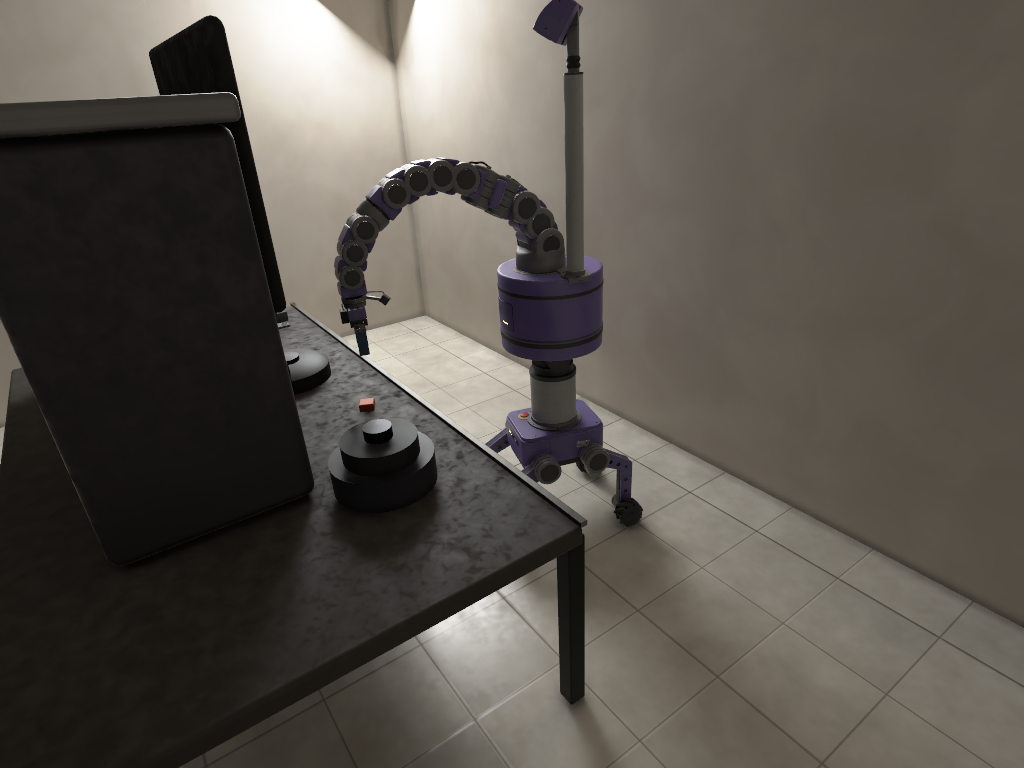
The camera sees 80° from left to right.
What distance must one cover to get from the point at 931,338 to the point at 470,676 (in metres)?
1.621

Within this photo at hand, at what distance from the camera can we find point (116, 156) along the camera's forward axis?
1.054 m

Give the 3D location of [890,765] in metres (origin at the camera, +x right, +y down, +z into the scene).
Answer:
(0.891, 0.898, 1.436)

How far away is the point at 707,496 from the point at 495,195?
142.8 centimetres

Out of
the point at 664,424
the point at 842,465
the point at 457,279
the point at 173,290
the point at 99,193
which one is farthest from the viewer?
the point at 457,279

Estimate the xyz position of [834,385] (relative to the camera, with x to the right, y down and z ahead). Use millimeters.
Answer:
(1070, 5, 2023)

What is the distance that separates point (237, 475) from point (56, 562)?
424 mm

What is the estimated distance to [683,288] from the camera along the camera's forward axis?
2.430 meters

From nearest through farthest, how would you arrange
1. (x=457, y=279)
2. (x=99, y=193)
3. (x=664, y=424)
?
(x=99, y=193), (x=664, y=424), (x=457, y=279)

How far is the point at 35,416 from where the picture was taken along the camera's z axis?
1.986 meters

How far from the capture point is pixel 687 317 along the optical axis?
2.457 metres

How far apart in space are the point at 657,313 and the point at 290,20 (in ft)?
8.695

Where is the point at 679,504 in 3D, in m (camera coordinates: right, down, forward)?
(0.647, 0.465, 2.356)

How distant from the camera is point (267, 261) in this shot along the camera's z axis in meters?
1.313

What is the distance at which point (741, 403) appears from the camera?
7.745 feet

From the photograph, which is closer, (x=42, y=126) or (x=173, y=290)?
(x=42, y=126)

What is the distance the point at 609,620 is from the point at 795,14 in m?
1.882

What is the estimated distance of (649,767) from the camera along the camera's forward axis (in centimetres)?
146.1

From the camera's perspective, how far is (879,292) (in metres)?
1.819

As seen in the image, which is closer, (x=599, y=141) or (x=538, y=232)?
(x=538, y=232)

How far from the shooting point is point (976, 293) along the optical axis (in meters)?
1.617

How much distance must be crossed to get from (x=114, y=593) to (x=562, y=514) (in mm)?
944

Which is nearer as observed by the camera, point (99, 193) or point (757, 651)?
point (99, 193)
